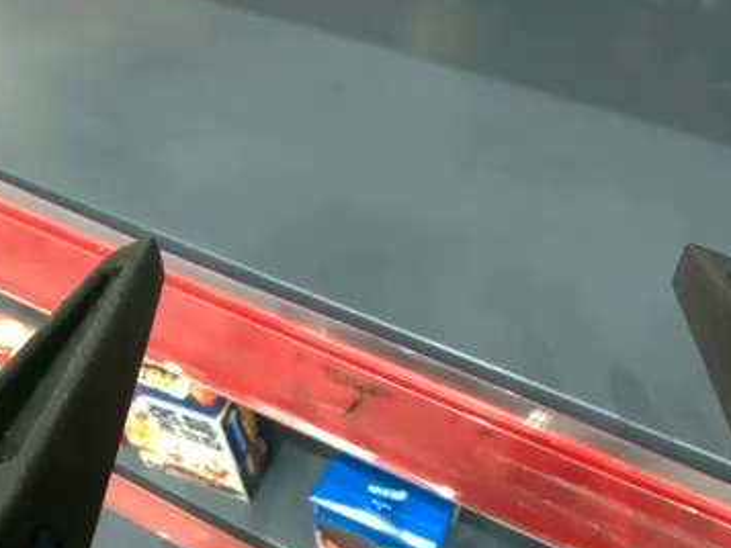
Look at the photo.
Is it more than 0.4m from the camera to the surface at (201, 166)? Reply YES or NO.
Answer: NO
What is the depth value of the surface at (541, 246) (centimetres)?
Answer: about 24.7cm
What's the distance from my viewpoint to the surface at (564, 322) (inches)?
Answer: about 9.0in
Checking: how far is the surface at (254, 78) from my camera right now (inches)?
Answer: about 11.4in
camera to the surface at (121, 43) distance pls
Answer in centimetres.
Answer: about 30.0cm
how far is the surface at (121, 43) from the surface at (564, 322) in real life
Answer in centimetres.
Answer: about 22.5cm
